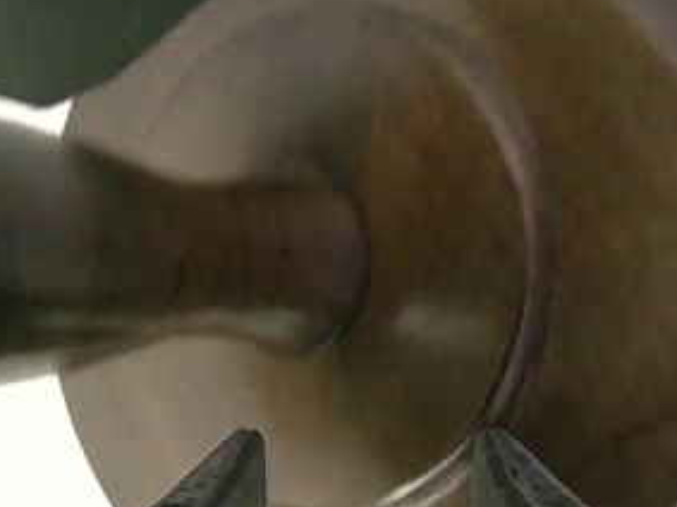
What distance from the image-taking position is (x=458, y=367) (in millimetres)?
153

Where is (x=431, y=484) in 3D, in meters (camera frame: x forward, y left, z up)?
(0.157, -0.016, -0.040)

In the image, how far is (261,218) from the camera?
0.483ft

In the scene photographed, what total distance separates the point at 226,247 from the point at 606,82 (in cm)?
6.3

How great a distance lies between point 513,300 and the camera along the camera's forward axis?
14.8 centimetres

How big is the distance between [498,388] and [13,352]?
7.7cm

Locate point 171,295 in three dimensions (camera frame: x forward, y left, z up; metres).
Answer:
(0.127, 0.022, -0.006)

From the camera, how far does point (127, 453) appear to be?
0.664ft

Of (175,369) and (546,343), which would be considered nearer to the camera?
(546,343)

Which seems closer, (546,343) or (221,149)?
(546,343)

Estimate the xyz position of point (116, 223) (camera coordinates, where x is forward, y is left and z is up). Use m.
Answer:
(0.117, 0.027, 0.003)

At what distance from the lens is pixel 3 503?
10.16 inches

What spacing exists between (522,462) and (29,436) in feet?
0.558

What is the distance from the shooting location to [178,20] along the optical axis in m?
0.075

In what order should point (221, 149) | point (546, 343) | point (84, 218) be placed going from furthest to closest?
point (221, 149) → point (546, 343) → point (84, 218)

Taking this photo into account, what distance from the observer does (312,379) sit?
169mm

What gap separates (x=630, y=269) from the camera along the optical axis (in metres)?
0.142

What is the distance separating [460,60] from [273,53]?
0.040 m

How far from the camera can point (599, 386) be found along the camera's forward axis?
5.66 inches

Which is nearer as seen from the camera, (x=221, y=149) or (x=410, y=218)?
(x=410, y=218)

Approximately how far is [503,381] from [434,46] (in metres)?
0.057

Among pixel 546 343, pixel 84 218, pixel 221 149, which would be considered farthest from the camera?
pixel 221 149

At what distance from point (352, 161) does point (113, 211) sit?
0.059 meters
